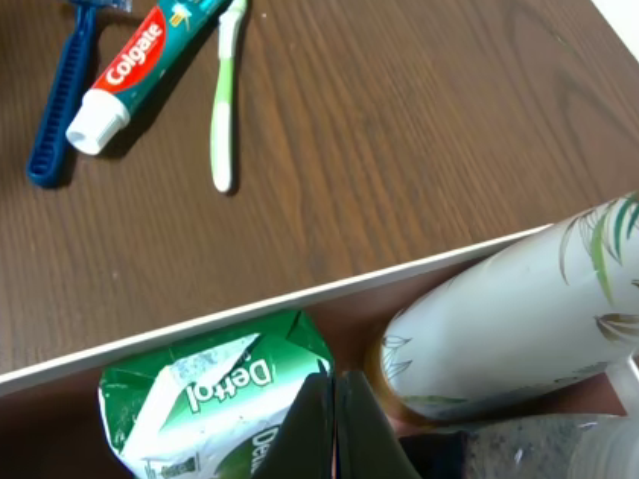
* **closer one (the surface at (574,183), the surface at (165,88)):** The surface at (165,88)
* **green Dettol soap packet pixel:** (204,400)
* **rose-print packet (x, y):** Not in this picture
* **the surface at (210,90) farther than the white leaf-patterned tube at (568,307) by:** 16.6 centimeters
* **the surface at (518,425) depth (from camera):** 12.5 centimeters
